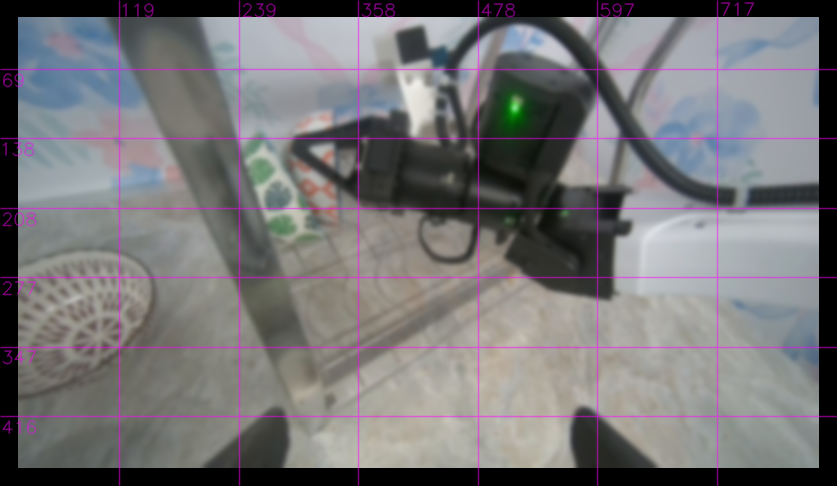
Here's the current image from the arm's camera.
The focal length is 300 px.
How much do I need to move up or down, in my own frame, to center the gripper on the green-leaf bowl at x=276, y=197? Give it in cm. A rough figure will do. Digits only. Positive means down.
-1

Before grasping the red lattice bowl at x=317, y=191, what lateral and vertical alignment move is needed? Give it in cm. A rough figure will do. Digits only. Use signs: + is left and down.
10, -1

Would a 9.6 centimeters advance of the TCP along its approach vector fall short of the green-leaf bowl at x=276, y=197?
Yes.

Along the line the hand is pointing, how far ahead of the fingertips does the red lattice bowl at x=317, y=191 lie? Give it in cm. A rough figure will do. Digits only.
21

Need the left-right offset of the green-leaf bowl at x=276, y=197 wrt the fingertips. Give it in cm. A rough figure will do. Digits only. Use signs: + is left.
13

